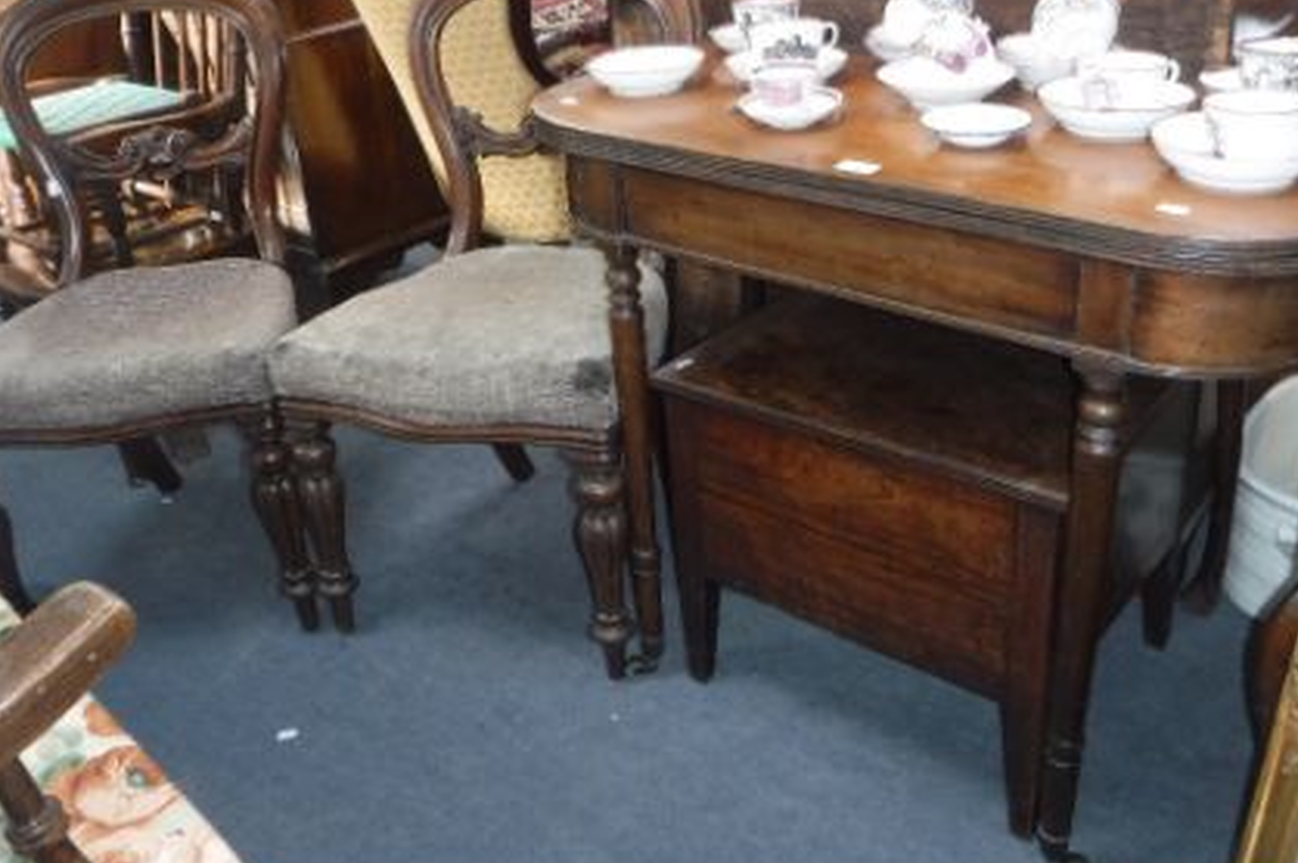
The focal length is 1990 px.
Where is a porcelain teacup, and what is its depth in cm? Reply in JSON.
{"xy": [1262, 122], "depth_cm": 160.0}
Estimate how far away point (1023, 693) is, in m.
1.909
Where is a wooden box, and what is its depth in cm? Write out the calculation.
Pixel: (898, 498)
Endpoints: (656, 380), (1172, 591)
Apparent size = √((1172 - 656)² + (591 - 380)²) = 557 px
Real size ≈ 55.1 cm
Depth = focal length × real size / apparent size = 1990 × 55.1 / 557 = 196.9 cm
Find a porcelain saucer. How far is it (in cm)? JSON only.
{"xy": [1225, 172], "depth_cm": 161.3}
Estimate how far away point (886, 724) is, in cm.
218.1
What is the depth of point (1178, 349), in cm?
161.7
